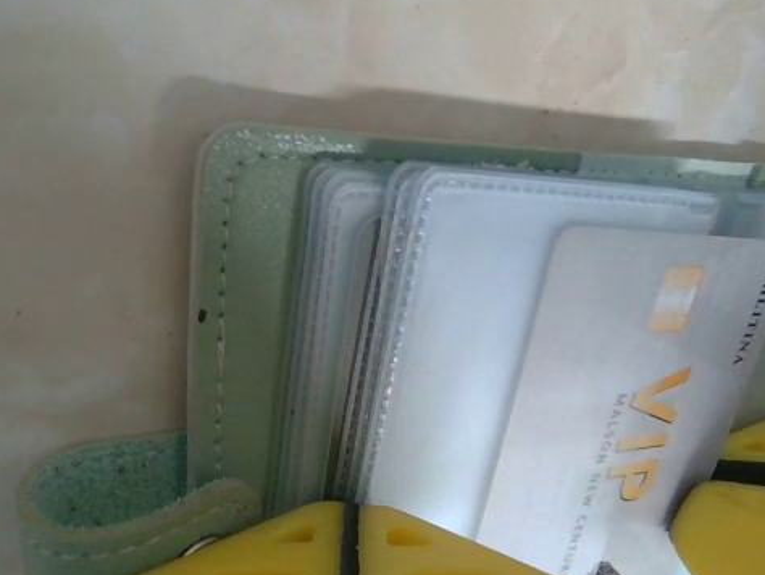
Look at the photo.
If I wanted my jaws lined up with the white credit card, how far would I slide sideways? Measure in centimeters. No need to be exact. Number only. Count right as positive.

5

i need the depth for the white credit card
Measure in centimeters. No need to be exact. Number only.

10

